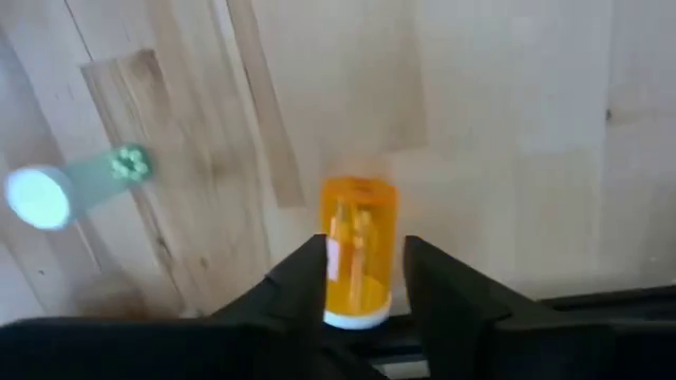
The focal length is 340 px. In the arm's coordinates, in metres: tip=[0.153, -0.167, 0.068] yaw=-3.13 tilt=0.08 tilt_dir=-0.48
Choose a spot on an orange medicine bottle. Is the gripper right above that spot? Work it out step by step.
Orange medicine bottle: pixel (358, 247)
Going straight down, the gripper lands at: (370, 211)
Error right in the image ≈ -0.004 m
Error up in the image ≈ -0.013 m
Image right, in the arm's axes = (cos(yaw), sin(yaw)) = (cos(-3.13), sin(-3.13)) = (-1.000, -0.012)
Image up, in the arm's axes = (-sin(yaw), cos(yaw)) = (0.012, -1.000)
Move = error right × image right + error up × image up = -0.004 × (-1.000, -0.012) + (-0.013) × (0.012, -1.000) = (0.004, 0.013) m
New position = tip + move = (0.153, -0.167) + (0.004, 0.013) = (0.157, -0.154) m
Length of the move = √(0.004² + 0.013²) = 0.014 m
Lined up (within 0.02 m)? 0.014 < 0.02, so yes
